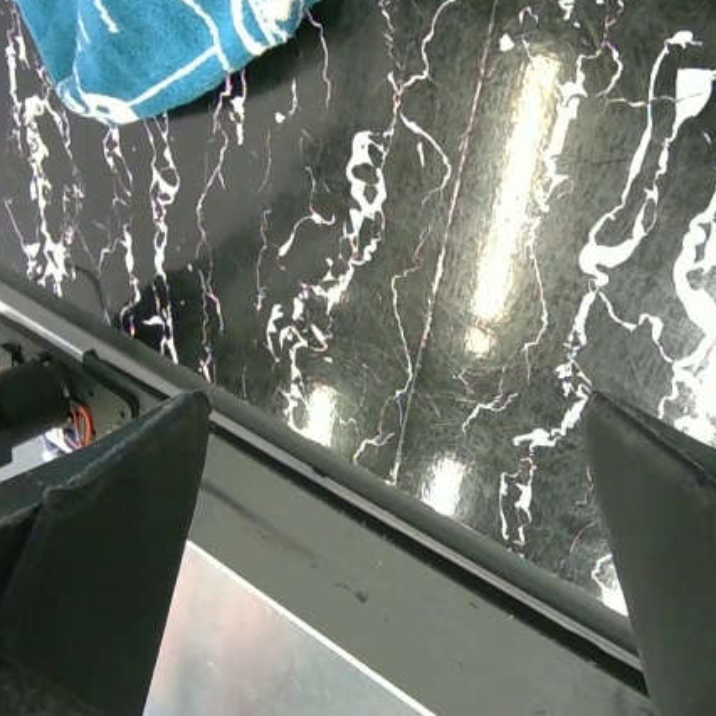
Question: The teal towel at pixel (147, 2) - right of the hand or not? Write 1 for yes and 0 for no.
Answer: 0

Question: What is the depth value of the teal towel? Give it in m. Just the number.
Answer: 0.315

